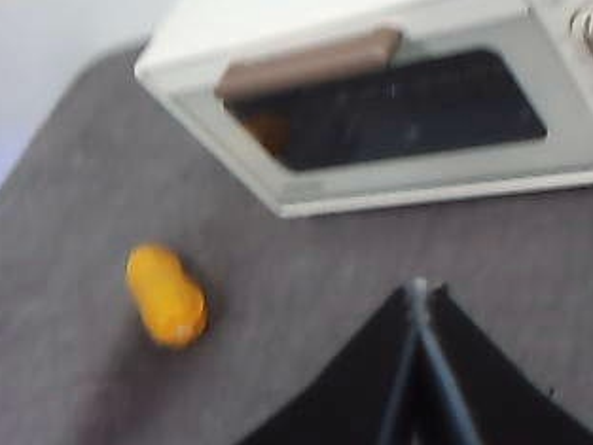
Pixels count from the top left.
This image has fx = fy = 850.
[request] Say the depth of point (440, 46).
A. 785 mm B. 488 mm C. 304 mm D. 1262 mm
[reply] B
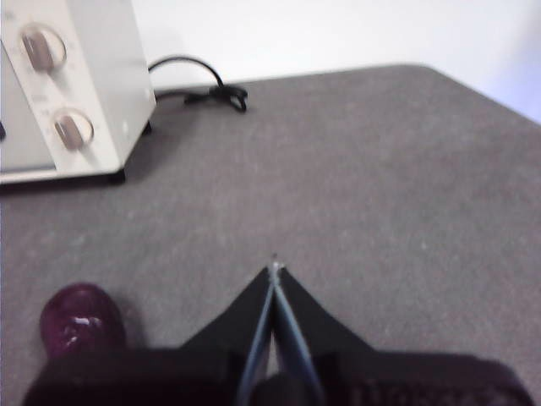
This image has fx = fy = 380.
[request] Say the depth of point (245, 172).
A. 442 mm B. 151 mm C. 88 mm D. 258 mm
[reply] A
